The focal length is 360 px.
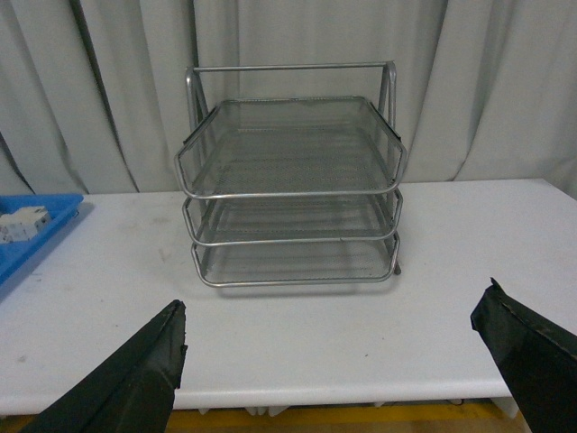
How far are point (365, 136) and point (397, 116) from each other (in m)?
0.100

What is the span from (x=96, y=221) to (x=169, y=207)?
13.2cm

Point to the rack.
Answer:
(293,189)

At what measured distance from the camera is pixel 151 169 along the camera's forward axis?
0.706 m

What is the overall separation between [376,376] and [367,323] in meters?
0.073

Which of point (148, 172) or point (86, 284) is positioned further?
point (148, 172)

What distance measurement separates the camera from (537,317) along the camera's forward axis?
0.082m

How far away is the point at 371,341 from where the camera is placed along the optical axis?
1.344ft

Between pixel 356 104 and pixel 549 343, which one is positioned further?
pixel 356 104

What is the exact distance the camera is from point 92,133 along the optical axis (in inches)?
25.83

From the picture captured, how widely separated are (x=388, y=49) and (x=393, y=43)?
12 millimetres

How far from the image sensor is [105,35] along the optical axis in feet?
1.834

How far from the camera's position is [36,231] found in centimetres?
58.5

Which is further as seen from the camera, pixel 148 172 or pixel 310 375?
pixel 148 172

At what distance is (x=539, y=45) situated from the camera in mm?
585

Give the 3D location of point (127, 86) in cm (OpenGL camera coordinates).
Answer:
(-27.9, 23.3, -61.8)

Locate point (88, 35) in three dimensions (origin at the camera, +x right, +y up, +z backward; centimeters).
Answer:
(-32.3, 30.0, -57.5)

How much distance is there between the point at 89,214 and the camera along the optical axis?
2.229 ft
